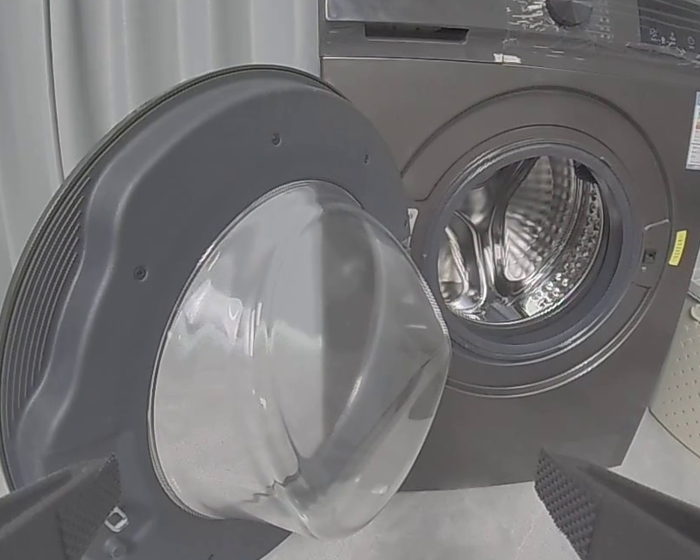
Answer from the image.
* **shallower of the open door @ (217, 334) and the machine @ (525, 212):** The open door.
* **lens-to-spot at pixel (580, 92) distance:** 0.507 m.
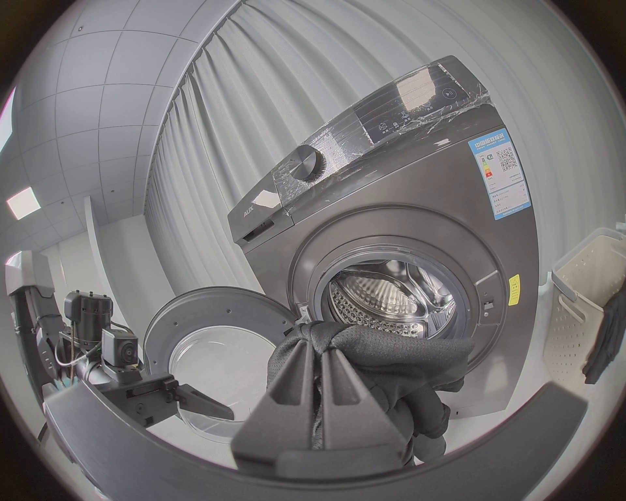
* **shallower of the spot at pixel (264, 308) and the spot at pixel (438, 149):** The spot at pixel (438, 149).
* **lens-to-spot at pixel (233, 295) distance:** 0.348 m.
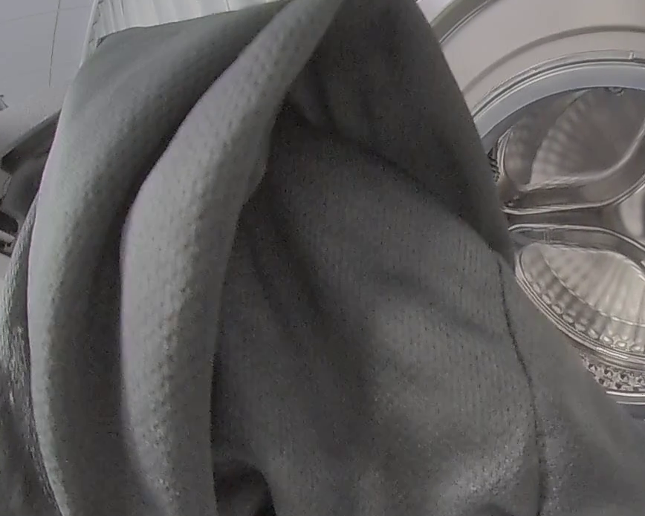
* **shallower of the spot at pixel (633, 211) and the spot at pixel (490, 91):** The spot at pixel (490, 91).
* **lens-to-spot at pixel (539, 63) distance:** 0.222 m.
